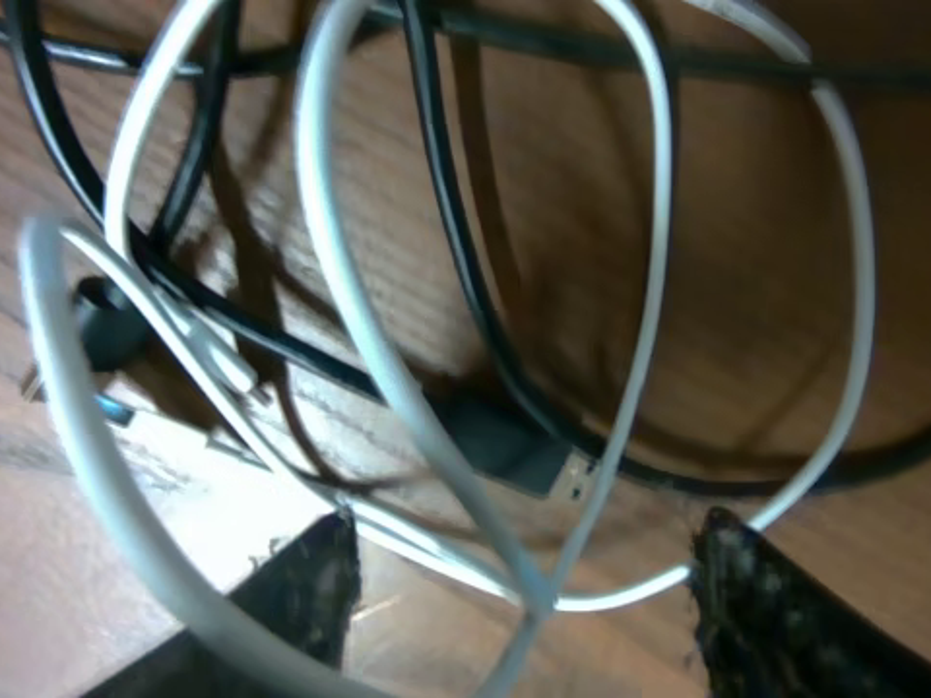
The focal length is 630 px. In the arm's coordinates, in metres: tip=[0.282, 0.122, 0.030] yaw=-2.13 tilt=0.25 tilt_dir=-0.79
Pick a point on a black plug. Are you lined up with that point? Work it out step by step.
Black plug: at (115, 330)
Spot straight below the gripper: (501, 475)
Offset right in the image ≈ -0.075 m
Offset up in the image ≈ 0.032 m
Image right, in the arm's axes = (cos(yaw), sin(yaw)) = (cos(-2.13), sin(-2.13)) = (-0.531, -0.848)
Image up, in the arm's axes = (-sin(yaw), cos(yaw)) = (0.848, -0.531)
Move = offset right · image right + offset up · image up = -0.075 · (-0.531, -0.848) + 0.032 · (0.848, -0.531) = (0.067, 0.047) m
Goal = tip + move = (0.282, 0.122) + (0.067, 0.047) = (0.349, 0.169) m
Length of the move = √(0.067² + 0.047²) = 0.082 m
Lined up (within 0.02 m)? 0.082 ≥ 0.02, so no
